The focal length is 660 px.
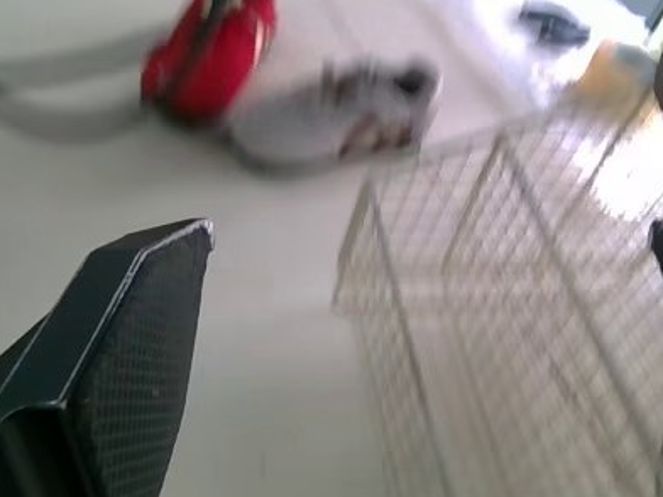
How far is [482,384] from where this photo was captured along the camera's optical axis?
373mm

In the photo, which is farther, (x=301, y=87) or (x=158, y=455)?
(x=301, y=87)

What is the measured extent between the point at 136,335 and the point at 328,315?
0.316m

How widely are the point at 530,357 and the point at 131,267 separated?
1.141 feet

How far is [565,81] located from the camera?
605mm

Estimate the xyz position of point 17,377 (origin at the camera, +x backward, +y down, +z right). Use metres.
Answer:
(-0.064, 0.012, -0.029)

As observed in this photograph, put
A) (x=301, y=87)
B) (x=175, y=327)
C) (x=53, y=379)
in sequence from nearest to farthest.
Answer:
(x=53, y=379), (x=175, y=327), (x=301, y=87)

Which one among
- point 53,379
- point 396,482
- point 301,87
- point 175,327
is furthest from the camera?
point 301,87

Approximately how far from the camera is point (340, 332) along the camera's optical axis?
0.383 metres

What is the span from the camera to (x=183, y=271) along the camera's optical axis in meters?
0.094

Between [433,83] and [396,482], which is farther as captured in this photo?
[433,83]

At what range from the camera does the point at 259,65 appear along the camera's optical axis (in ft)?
1.739

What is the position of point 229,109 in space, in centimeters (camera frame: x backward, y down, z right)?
(-48.0, -10.2, -7.5)

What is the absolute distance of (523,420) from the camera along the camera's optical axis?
0.362 meters

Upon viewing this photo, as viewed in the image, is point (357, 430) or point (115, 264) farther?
point (357, 430)

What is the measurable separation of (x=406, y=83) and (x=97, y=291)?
0.425 meters

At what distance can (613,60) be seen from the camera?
584mm

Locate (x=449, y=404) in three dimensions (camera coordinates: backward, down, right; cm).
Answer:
(-36.2, 8.5, 6.4)

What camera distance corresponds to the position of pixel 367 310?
1.301 feet

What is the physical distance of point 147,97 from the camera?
0.465 meters

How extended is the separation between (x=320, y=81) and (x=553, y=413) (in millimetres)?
266

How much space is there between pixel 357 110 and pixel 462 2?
0.308 meters
